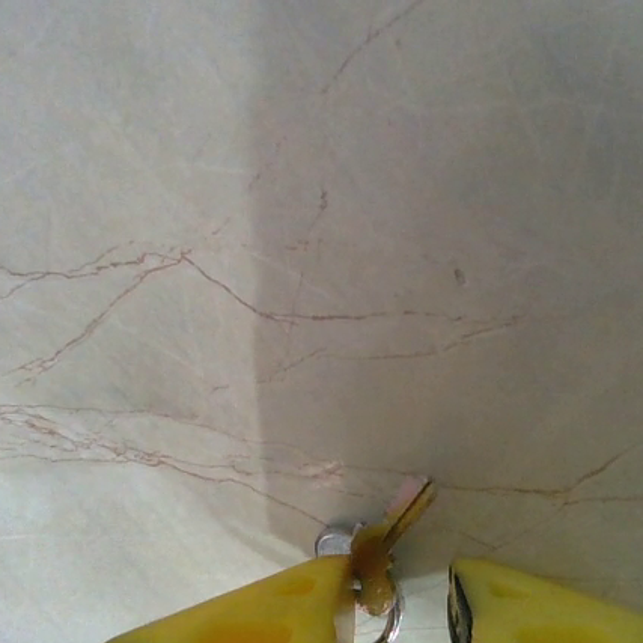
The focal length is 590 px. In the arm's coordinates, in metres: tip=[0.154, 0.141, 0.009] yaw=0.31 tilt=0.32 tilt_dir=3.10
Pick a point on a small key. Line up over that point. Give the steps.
Small key: at (392, 530)
Going straight down, the gripper lands at: (401, 586)
Offset right in the picture ~ -0.002 m
Offset up in the picture ~ 0.009 m
Picture right, in the arm's axes = (cos(yaw), sin(yaw)) = (cos(0.31), sin(0.31)) = (0.952, 0.305)
Picture up, in the arm's axes = (-sin(yaw), cos(yaw)) = (-0.305, 0.952)
Move = offset right * picture right + offset up * picture up = -0.002 * (0.952, 0.305) + 0.009 * (-0.305, 0.952) = (-0.005, 0.008) m
Goal = tip + move = (0.154, 0.141) + (-0.005, 0.008) = (0.149, 0.149) m
Length of the move = sqrt((-0.005)**2 + 0.008**2) = 0.009 m
Already lined up (within 0.02 m)? 0.009 < 0.02, so yes
